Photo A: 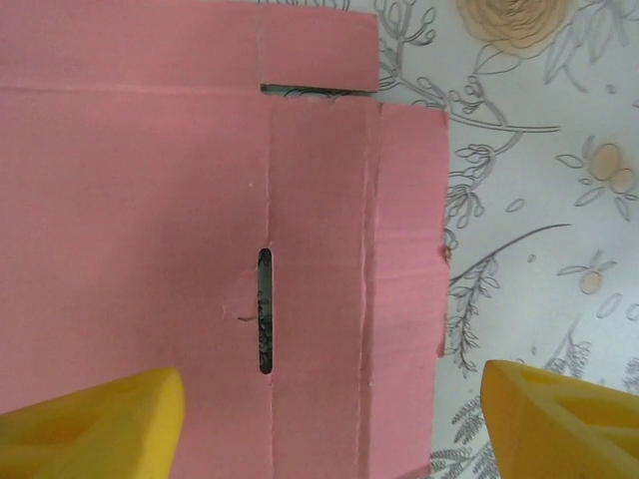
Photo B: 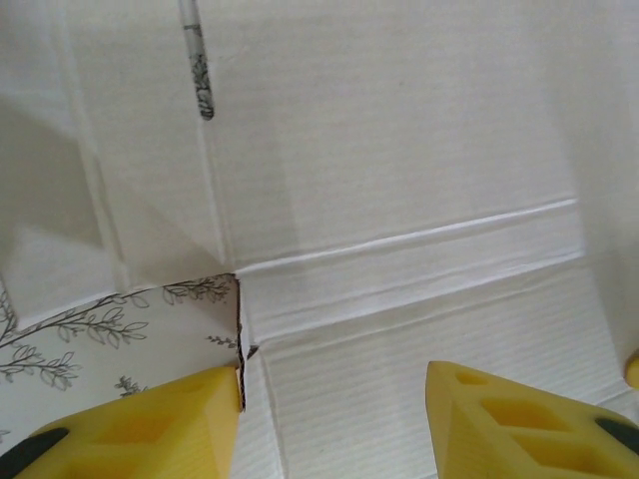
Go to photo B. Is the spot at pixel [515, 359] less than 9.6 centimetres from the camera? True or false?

False

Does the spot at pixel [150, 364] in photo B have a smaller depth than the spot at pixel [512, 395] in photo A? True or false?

False

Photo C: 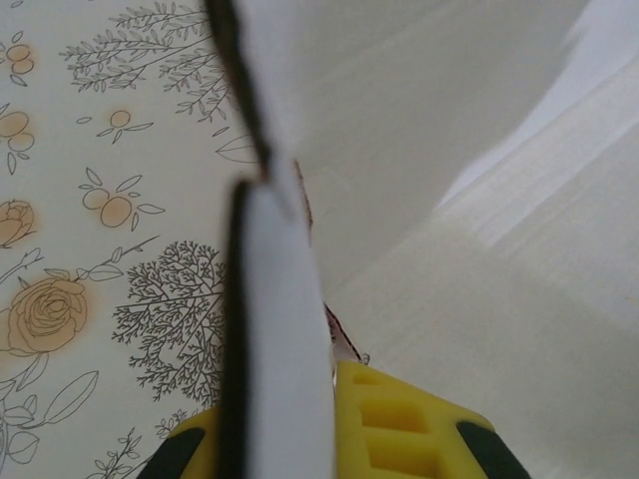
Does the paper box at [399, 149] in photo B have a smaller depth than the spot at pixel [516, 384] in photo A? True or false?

False

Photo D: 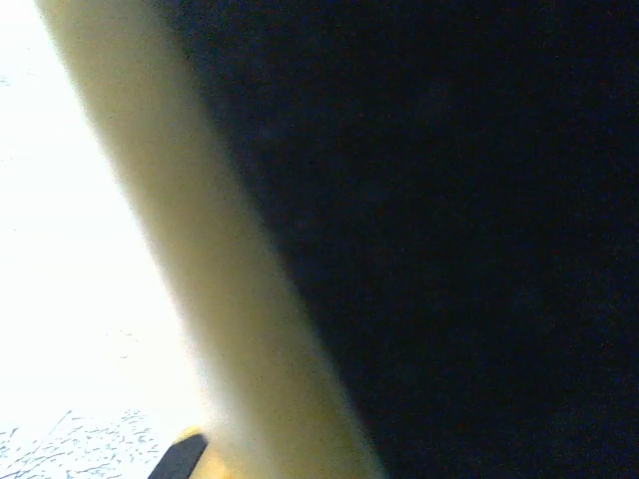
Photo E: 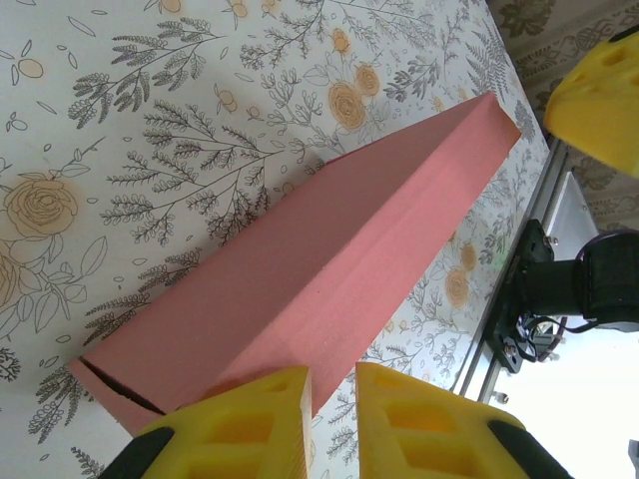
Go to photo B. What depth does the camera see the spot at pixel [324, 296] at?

13.1 centimetres

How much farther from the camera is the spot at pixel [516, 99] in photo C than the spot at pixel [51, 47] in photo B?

8.3 centimetres

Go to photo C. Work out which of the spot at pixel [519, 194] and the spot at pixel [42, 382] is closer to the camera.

The spot at pixel [42, 382]

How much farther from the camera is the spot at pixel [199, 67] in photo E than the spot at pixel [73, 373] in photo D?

7.8 centimetres

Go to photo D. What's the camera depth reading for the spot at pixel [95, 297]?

17.0 centimetres

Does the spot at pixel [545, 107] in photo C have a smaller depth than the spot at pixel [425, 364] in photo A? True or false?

False

